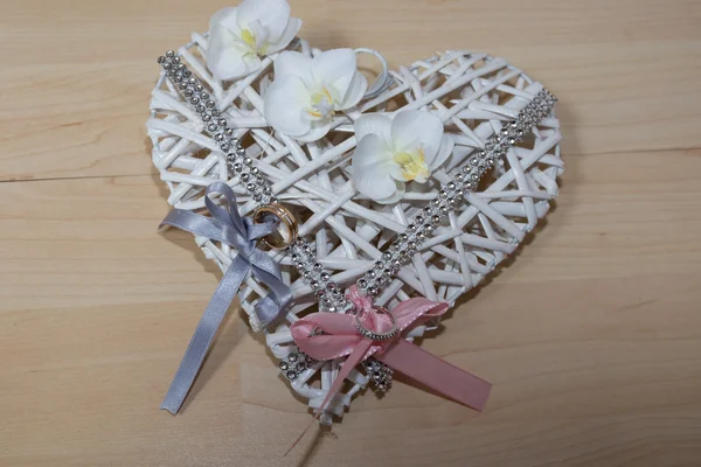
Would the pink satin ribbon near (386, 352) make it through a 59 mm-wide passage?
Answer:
no
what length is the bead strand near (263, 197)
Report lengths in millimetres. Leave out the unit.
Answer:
183
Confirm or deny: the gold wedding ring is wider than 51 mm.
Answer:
no
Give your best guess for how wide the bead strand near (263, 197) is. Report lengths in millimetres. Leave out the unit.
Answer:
9
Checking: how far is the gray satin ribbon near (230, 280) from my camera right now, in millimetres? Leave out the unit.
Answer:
538
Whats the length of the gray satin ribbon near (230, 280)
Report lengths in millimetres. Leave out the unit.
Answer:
106
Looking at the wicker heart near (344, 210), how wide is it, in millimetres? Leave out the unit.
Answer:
186
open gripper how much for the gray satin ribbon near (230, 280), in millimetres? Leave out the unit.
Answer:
68
